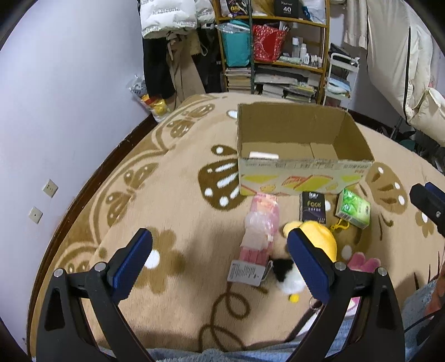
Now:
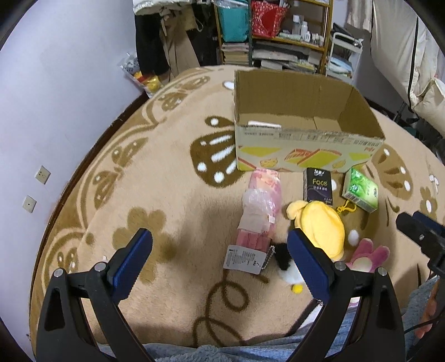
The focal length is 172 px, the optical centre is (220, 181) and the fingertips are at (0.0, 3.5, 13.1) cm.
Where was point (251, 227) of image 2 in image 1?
[252, 245]
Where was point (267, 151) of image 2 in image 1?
[266, 178]
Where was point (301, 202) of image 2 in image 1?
[296, 222]
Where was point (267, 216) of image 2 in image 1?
[266, 235]
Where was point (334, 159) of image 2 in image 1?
[327, 183]
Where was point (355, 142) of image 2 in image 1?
[344, 166]
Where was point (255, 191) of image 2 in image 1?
[256, 213]
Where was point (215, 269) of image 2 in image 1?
[219, 282]
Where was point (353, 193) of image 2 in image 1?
[345, 212]
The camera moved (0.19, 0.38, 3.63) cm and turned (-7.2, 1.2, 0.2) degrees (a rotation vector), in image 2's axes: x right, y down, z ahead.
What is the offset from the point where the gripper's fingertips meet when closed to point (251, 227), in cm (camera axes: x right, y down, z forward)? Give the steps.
Match in image 1: (252, 245)
Lens distortion: small
With the camera's turn undone = (252, 245) rotated by (7.2, -1.2, -0.2) degrees = (247, 221)
Disparity in y = 221 - 227 = -6 px, too small to triangulate
Depth by eye ~ 21.8 cm
Right of the camera ~ 4.2 cm
Down from the camera ~ 6.1 cm
From the fingertips = (right, down, depth) - fingertips = (4.2, 6.1, 21.8) - (0.0, 3.5, 13.1) = (4.2, 2.6, 8.7) cm
Between the fingers? no
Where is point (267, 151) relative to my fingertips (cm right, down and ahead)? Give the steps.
Match in image 1: (266, 178)
Lens distortion: small
With the camera's turn undone = (266, 178) rotated by (7.2, -1.2, -0.2) degrees = (263, 156)
Disparity in y = 156 - 151 = 5 px, too small to triangulate
Depth by eye ~ 23.0 cm
Right of the camera ~ 6.6 cm
Down from the camera ~ -4.2 cm
From the fingertips = (right, down, depth) - fingertips = (6.6, -4.2, 23.0) - (0.0, 3.5, 13.1) = (6.6, -7.7, 9.9) cm
Between the fingers? no
